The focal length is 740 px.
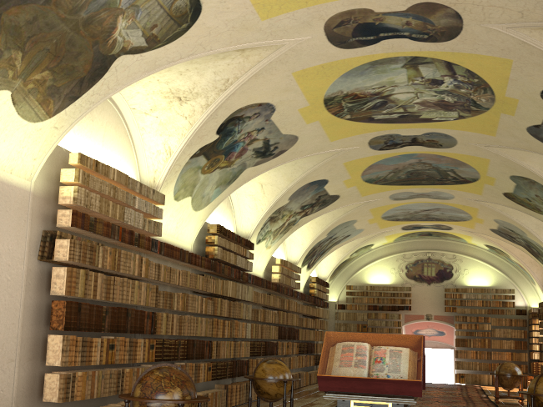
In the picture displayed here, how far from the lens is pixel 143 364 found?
15360 mm

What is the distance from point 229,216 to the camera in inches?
909

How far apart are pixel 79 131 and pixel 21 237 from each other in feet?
9.34

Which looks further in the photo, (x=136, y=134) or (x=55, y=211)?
(x=136, y=134)

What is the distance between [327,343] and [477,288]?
31042 mm

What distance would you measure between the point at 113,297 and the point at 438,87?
8431mm

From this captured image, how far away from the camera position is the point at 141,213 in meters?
14.7

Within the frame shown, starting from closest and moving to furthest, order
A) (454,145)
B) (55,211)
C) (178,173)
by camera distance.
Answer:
(55,211) < (178,173) < (454,145)

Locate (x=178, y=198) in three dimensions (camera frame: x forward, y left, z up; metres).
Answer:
(17.36, 2.19, 0.11)

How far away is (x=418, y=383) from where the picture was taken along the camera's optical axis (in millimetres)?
8792

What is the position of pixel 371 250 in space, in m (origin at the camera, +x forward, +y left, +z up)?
(40.34, -5.41, -2.56)

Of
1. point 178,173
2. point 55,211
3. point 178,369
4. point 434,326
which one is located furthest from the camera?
point 434,326

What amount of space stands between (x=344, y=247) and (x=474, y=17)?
25.5m

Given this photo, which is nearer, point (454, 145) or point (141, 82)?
point (141, 82)

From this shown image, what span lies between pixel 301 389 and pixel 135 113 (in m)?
15.6

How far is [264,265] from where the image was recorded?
2678 centimetres

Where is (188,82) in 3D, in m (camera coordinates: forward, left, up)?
(14.69, 1.64, 2.39)

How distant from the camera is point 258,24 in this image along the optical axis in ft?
42.0

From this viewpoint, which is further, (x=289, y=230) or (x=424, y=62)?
(x=289, y=230)

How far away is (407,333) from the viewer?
40.3 m

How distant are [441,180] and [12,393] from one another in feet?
59.1

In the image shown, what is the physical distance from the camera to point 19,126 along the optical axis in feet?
36.0

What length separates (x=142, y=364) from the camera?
50.4ft
